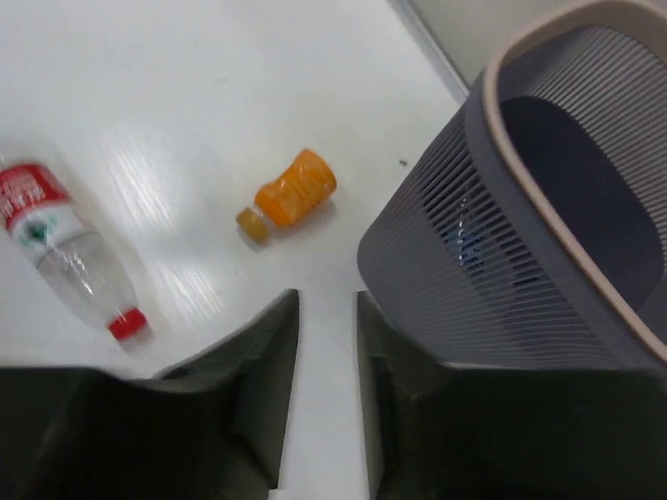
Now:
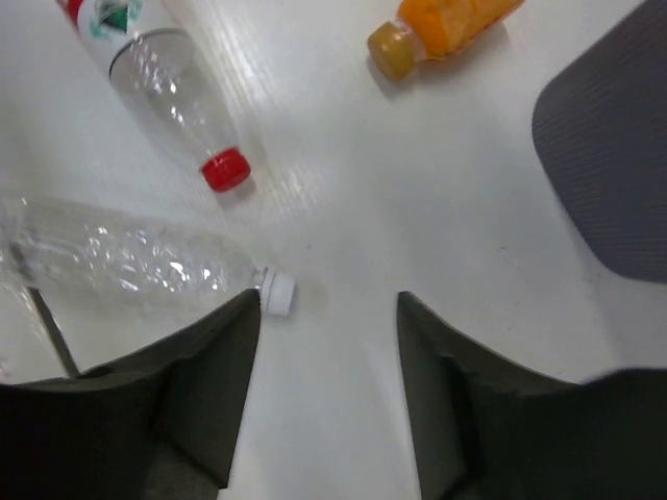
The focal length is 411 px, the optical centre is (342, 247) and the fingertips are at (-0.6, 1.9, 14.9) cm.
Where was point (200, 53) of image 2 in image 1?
[107, 242]
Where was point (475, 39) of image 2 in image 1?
[307, 214]
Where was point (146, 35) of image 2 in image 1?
[63, 242]
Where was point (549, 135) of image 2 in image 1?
[366, 264]
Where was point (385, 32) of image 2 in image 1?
[247, 214]
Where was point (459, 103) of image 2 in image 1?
[305, 251]
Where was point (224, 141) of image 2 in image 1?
[125, 303]
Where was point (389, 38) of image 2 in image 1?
[250, 217]
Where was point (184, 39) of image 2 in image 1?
[95, 235]
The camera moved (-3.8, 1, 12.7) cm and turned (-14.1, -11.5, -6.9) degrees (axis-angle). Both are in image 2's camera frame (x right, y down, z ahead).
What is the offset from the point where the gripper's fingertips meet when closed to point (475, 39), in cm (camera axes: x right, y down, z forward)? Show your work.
In image 1: (307, 214)
Lens distortion: small
Without the rotation = (307, 214) rotated by (14.1, 11.5, 6.9) degrees = (401, 108)
Disparity in x = 401 - 475 = -74 px
Pixels from centre = 401 - 342 = 59 px
Depth = (focal length × move right - pixels from centre × move ahead) / disparity = (411 × (-3.8) - 59 × 12.7) / (-74) = (-1561.8 - 749.3) / (-74) = -2311.1 / (-74) = 31.2 cm
Right of the camera ≈ 10.2 cm
Down from the camera ≈ -16.0 cm
From the fingertips = (right, down, depth) - fingertips = (10.2, -16.0, 31.2) - (-0.6, 1.9, 14.9) = (10.8, -17.9, 16.3) cm
Is that point where the fingertips would close? no
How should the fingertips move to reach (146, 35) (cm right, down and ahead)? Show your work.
In image 1: (63, 242)
Lens distortion: small
Without the rotation = (63, 242) rotated by (14.1, 11.5, 6.9) degrees = (170, 117)
Disparity in y = 117 - 35 = 82 px
Pixels from centre = 117 - 247 = -130 px
Depth = (focal length × move down - pixels from centre × move ahead) / disparity = (411 × 1 - (-130) × 12.7) / 82 = (411 - (-1651)) / 82 = 2062 / 82 = 25.1 cm
Right of the camera ≈ -12.2 cm
Down from the camera ≈ -13.1 cm
From the fingertips = (right, down, depth) - fingertips = (-12.2, -13.1, 25.1) - (-0.6, 1.9, 14.9) = (-11.6, -15.0, 10.2) cm
Is that point where the fingertips would close? no
